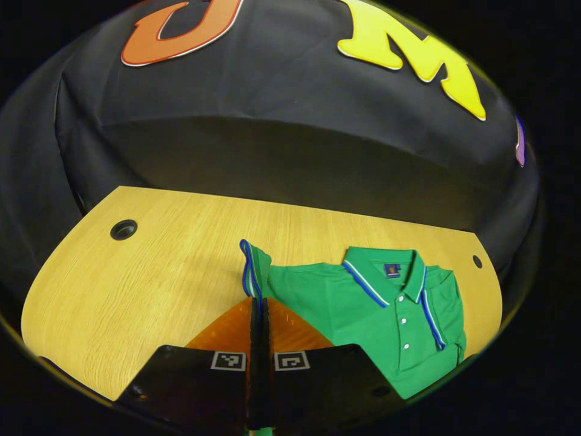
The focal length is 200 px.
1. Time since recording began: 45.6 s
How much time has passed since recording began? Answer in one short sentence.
45.6 seconds have passed since recording began.
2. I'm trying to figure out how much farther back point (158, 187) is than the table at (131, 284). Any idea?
Around 0.178 m.
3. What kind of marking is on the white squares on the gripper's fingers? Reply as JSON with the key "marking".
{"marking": "black and white fiducial tag"}
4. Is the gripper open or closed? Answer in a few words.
Closed, or nearly so
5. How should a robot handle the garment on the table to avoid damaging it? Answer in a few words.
Grip the fabric gently, without yanking
